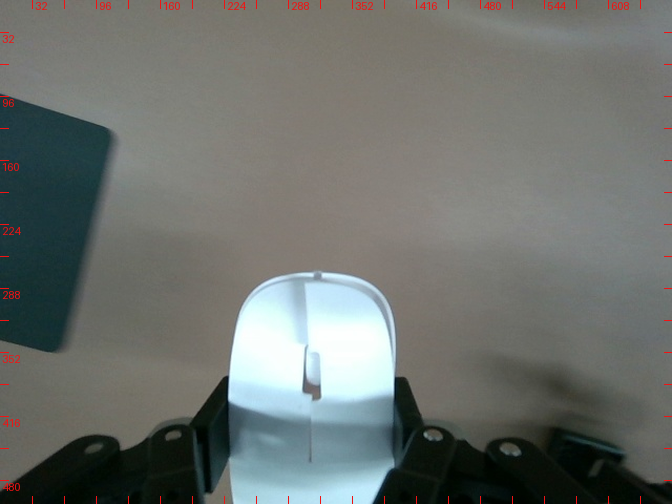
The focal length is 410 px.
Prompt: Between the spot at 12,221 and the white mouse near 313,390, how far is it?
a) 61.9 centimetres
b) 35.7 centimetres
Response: b

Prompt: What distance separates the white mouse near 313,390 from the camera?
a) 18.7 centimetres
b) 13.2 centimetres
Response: b

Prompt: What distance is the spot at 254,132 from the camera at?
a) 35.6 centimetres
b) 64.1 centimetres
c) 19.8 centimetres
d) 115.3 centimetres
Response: a

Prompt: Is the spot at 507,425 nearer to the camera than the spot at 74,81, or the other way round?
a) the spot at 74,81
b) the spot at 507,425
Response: a

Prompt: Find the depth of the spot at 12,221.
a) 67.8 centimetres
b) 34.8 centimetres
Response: b

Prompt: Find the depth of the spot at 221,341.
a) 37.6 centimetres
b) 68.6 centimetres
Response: a

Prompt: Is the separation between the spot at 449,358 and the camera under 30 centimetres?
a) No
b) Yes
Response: a

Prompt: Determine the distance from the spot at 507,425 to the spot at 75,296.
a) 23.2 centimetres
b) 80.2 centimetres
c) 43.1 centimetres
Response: c

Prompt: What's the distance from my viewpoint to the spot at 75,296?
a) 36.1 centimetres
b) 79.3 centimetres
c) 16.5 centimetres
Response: a

